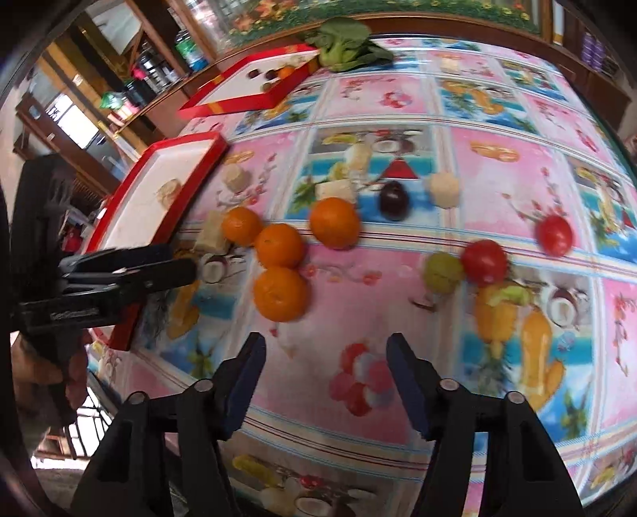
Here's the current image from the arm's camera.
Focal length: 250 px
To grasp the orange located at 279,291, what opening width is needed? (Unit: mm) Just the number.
37

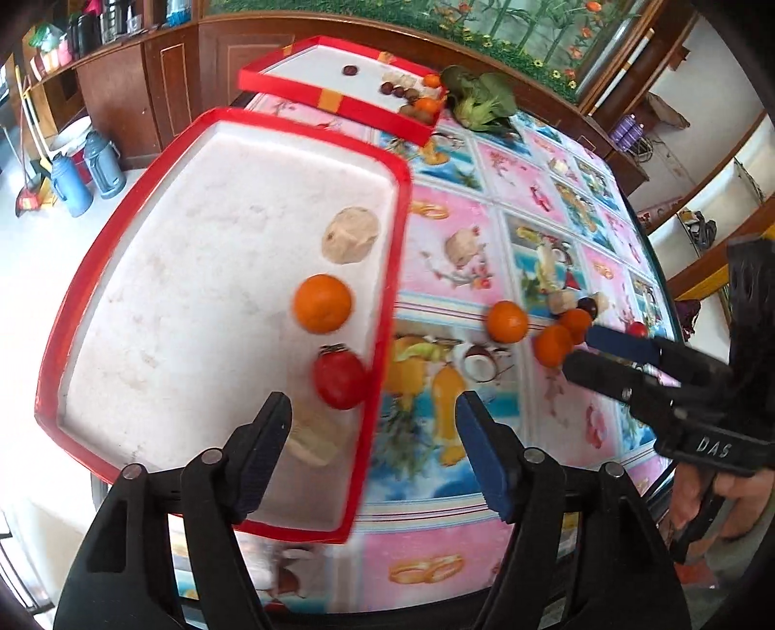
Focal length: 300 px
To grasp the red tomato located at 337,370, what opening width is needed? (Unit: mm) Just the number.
29

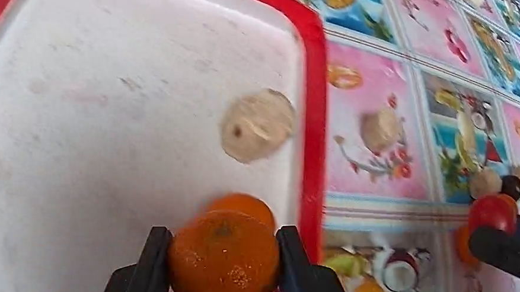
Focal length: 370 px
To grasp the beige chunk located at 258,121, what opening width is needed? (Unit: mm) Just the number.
44

